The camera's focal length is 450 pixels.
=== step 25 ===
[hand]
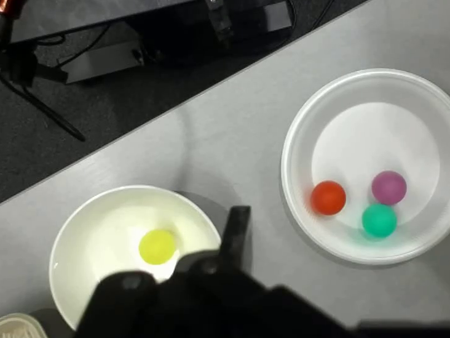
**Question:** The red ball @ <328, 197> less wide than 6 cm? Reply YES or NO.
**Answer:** YES

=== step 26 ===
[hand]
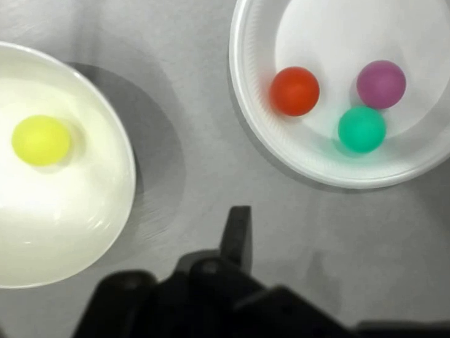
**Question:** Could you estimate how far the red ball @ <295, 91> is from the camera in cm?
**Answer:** about 35.3 cm

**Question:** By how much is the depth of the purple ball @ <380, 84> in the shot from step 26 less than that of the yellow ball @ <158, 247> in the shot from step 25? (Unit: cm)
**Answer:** 14.6 cm

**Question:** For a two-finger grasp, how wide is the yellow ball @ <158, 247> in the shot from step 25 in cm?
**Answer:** about 4.0 cm

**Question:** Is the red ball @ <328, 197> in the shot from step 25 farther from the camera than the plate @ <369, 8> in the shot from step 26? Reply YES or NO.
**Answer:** YES

